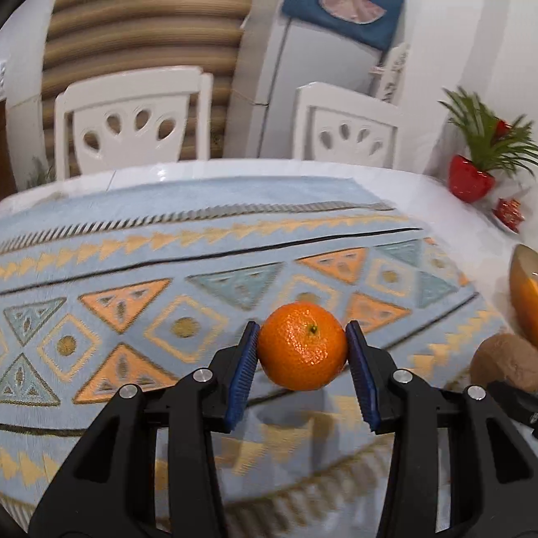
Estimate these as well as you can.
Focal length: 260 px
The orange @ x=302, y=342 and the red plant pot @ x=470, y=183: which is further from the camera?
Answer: The red plant pot.
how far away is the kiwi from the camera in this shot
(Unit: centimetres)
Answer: 11.1 centimetres.
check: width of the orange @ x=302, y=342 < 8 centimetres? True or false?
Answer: True.
